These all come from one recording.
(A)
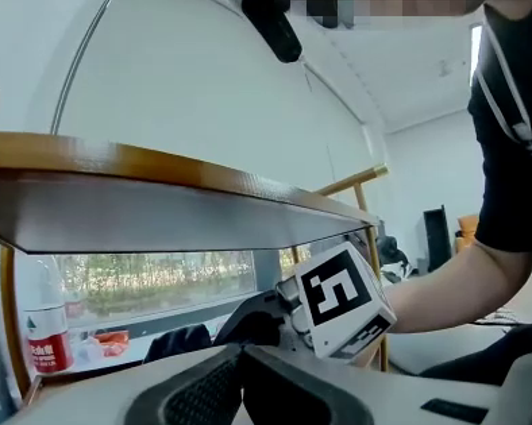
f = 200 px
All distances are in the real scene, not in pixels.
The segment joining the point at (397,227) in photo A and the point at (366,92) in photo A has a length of 2.24 metres.
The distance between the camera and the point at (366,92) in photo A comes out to 3.05 metres.
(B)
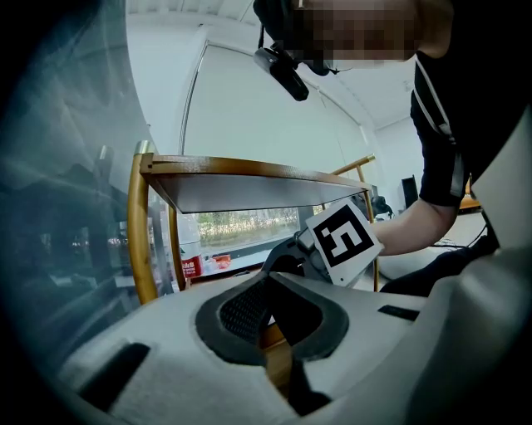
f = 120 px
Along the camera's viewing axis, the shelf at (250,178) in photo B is 0.16 metres out.
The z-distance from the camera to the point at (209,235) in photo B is 0.76 metres.
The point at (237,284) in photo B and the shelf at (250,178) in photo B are 0.12 metres apart.
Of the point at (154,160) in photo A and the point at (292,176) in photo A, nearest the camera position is the point at (154,160) in photo A.
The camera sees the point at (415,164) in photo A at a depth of 3.47 metres.
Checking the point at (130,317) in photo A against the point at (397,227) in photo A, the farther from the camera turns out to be the point at (397,227) in photo A.
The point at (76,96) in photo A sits 0.48 metres from the camera.
